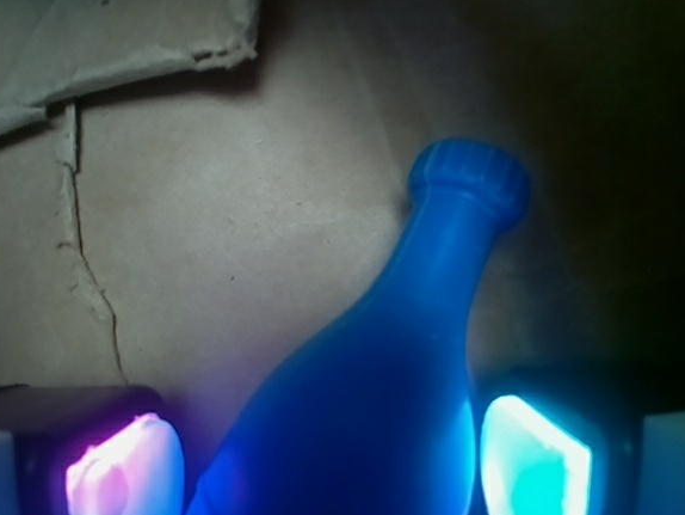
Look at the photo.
### Estimate the camera's range to point 532,360. [cm] Number only.
6.8

### Please report the distance between the lens and point 291,337. [cm] Number only.
6.9

### what depth is point 469,257 at
[cm] Number only.
6.7

